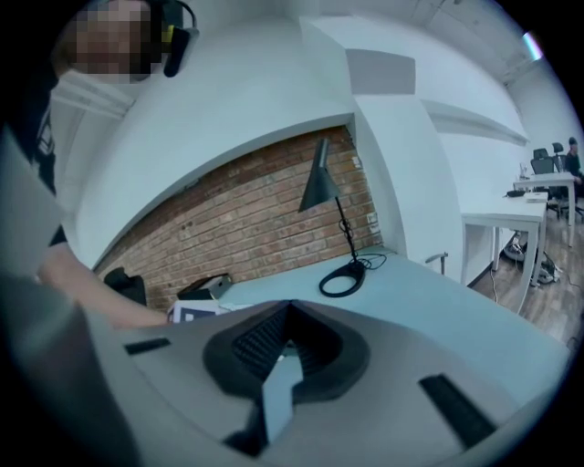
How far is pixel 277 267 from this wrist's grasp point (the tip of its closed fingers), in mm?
632

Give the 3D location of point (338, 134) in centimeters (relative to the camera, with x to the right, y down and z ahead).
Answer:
(23.6, -52.6, 61.1)

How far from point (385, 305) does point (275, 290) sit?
0.407 metres

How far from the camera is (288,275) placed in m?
0.663

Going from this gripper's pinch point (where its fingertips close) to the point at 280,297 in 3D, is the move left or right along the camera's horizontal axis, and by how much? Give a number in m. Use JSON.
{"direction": "left", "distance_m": 0.039}

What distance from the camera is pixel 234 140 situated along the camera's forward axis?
52.5cm

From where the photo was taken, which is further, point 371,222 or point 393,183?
point 371,222

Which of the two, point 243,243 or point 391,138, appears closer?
point 391,138

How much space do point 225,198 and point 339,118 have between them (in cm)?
70.7

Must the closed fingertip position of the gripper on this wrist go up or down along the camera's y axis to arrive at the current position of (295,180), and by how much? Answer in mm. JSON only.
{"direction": "up", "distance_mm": 324}

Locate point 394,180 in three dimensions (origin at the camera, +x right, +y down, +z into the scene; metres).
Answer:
(0.401, -0.214, 0.450)

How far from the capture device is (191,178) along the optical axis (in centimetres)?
61.3

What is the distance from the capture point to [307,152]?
2.091 feet

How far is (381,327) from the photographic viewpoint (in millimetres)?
54

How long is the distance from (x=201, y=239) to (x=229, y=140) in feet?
1.894

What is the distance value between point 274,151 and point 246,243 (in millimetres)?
506

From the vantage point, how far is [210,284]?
63.9 centimetres

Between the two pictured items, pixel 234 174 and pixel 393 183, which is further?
pixel 234 174

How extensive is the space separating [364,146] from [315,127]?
0.248 meters

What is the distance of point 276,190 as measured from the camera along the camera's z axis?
2.210ft

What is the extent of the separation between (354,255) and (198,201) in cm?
87.3

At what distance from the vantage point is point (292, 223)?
2.258 ft

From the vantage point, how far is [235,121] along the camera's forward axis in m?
0.513

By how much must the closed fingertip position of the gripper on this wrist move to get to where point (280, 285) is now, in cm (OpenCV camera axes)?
(-4.9, 17.1, 47.4)

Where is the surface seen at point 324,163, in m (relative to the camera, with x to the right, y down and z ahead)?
(0.101, -0.228, 0.410)
